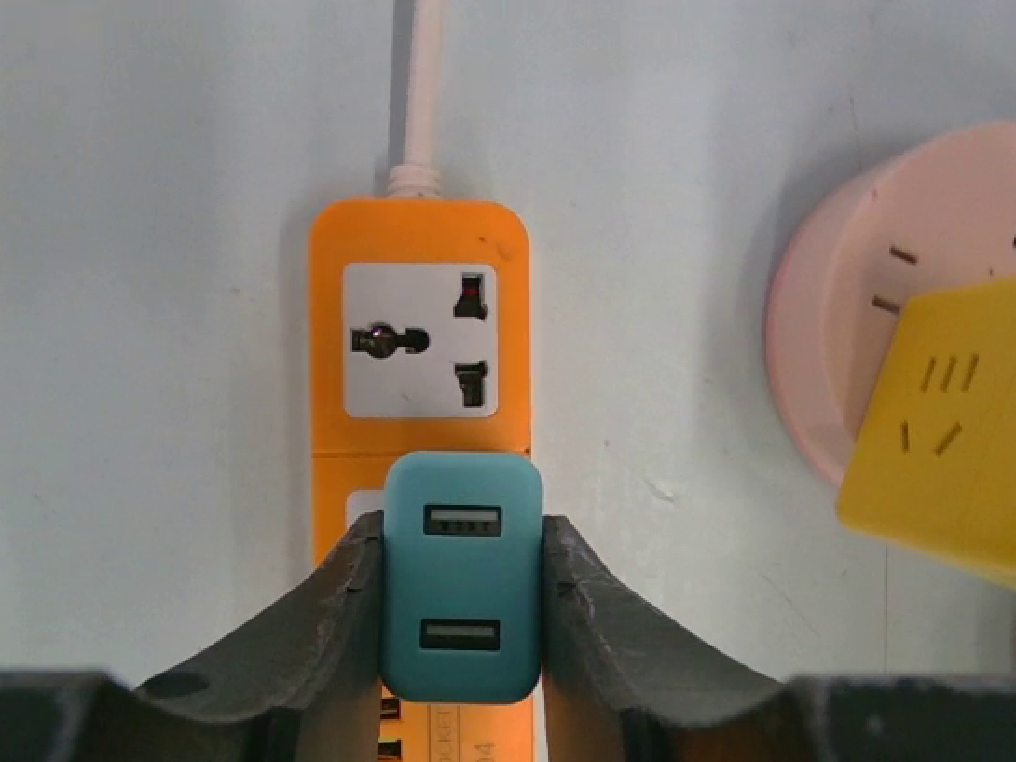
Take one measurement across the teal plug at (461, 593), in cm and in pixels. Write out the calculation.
Actual size ≈ 3.9 cm
Endpoints: (460, 703), (464, 454)
Size in pixels = √((464 − 460)² + (703 − 454)²) = 249 px
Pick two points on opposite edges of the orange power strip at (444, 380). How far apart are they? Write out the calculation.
Actual size ≈ 4.8 cm
Endpoints: (312, 380), (530, 380)
Size in pixels = 530 − 312 = 218 px
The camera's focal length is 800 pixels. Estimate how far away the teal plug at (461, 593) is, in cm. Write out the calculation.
Depth = focal length × actual size / size in pixels = 800 × 3.9 / 249 = 12.5 cm
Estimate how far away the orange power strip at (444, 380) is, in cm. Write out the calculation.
Depth = focal length × actual size / size in pixels = 800 × 4.8 / 218 = 17.6 cm
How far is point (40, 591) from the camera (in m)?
0.197
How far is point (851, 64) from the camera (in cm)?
21.6
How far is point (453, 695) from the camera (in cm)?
12.4
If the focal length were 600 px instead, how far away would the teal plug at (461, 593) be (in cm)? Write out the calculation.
Depth = focal length × actual size / size in pixels = 600 × 3.9 / 249 = 9.4 cm
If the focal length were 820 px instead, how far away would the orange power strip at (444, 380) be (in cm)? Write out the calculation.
Depth = focal length × actual size / size in pixels = 820 × 4.8 / 218 = 18.1 cm
